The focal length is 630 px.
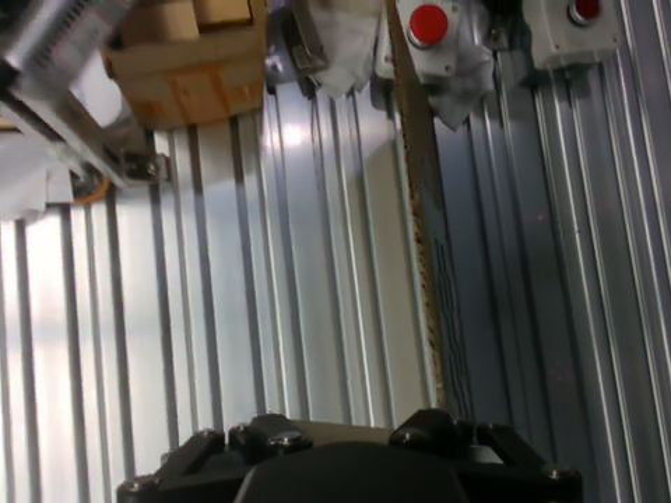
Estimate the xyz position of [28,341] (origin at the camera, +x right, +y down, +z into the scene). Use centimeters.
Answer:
(-27.4, 8.1, 58.2)

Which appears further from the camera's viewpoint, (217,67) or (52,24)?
(217,67)

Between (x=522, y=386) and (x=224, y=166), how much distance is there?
36.8 centimetres

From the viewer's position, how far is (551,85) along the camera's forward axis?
26.39 inches

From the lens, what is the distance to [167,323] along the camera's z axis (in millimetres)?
597

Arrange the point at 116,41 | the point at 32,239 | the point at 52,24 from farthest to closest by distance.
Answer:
the point at 32,239, the point at 116,41, the point at 52,24

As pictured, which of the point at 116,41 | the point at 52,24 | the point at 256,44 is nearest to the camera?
the point at 52,24

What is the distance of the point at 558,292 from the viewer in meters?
0.646

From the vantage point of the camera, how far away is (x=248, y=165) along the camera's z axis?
624 millimetres

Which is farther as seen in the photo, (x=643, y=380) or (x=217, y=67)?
(x=643, y=380)

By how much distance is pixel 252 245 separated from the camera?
615 millimetres

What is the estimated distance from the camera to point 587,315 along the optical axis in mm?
646

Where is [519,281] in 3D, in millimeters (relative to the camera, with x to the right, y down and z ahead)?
(189, 31, 642)

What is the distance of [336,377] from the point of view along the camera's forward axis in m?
0.609

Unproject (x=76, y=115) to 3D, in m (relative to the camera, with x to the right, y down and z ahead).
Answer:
(-0.173, -0.091, 0.431)

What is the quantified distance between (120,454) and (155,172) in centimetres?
25.8

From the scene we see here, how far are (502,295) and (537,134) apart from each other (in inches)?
6.96

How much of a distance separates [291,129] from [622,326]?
39.8 cm

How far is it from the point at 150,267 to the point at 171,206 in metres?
0.061

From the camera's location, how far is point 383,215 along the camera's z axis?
2.078ft

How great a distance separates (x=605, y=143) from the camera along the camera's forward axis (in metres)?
0.671

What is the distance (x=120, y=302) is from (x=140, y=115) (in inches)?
6.77

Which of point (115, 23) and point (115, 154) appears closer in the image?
point (115, 23)
